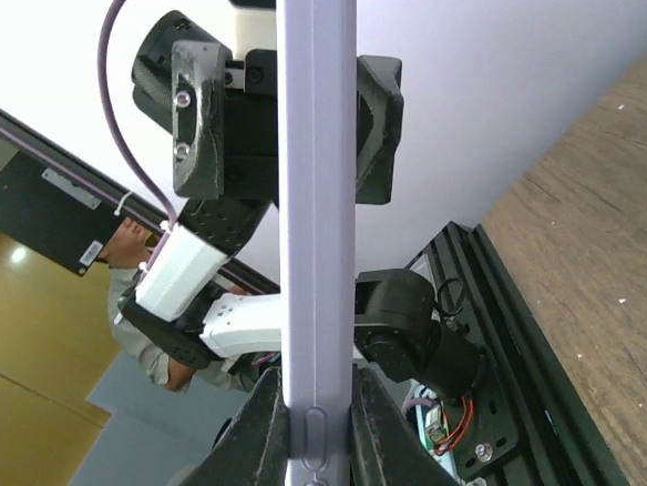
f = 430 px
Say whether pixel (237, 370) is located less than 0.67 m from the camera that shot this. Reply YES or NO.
NO
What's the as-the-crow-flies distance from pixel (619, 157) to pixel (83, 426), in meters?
roughly 3.44 m
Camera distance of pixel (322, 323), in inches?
roughly 3 in
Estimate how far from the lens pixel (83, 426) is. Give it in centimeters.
roughly 293 cm
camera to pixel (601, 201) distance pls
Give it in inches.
roughly 17 in
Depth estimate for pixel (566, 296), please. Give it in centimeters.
roughly 40 cm
